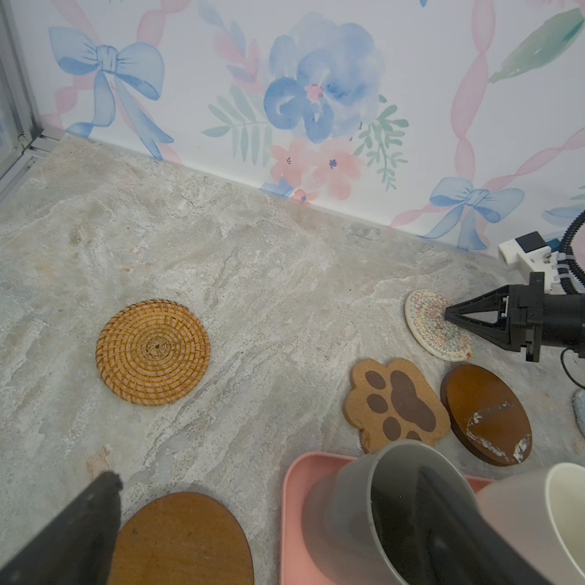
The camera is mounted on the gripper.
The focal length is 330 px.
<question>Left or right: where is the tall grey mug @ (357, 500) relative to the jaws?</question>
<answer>Right</answer>
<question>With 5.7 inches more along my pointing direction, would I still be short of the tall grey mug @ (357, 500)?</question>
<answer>No</answer>
